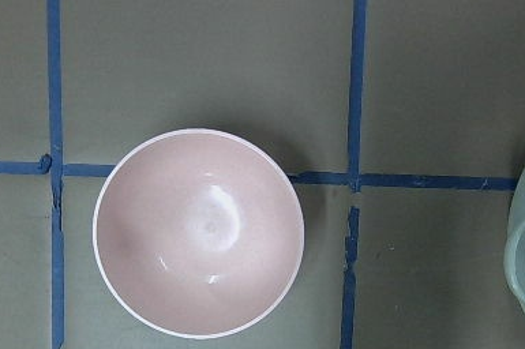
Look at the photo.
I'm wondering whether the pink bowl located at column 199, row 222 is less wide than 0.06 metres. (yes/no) No
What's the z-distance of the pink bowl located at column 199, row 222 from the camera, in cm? Maybe 50.5 centimetres.
